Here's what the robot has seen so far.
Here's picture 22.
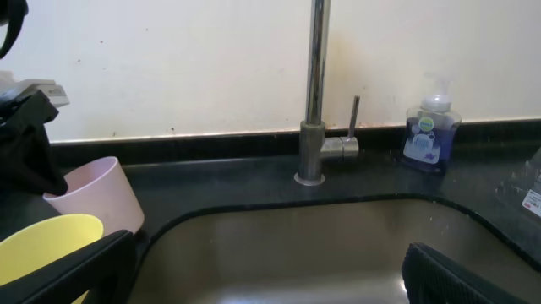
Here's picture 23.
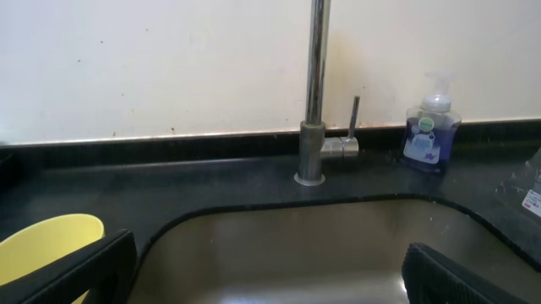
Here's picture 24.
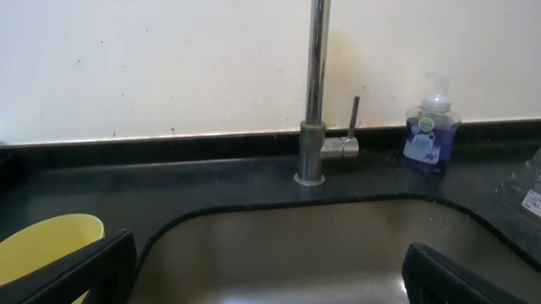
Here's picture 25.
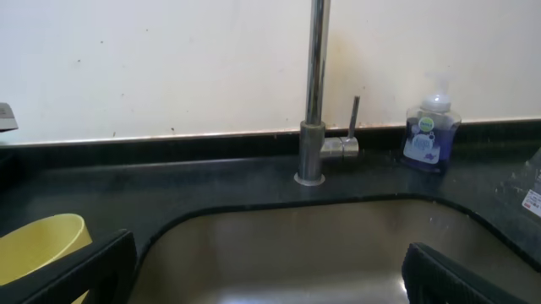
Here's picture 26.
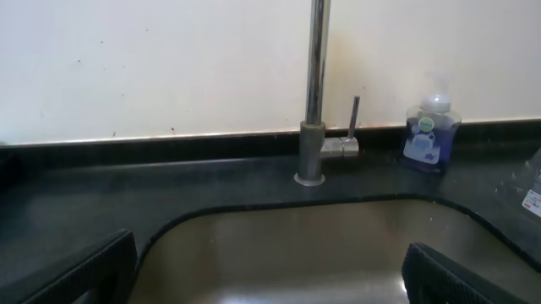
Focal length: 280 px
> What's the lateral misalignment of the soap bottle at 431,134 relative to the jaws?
right by 0.240 metres
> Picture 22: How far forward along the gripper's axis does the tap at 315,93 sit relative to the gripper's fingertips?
0.286 metres
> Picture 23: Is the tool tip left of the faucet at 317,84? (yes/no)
yes
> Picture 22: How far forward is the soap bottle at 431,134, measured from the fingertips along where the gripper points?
0.317 metres
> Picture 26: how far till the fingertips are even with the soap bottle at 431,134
0.317 metres
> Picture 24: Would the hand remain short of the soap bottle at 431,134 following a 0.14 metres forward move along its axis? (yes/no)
yes
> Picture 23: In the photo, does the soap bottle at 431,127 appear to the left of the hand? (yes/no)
no
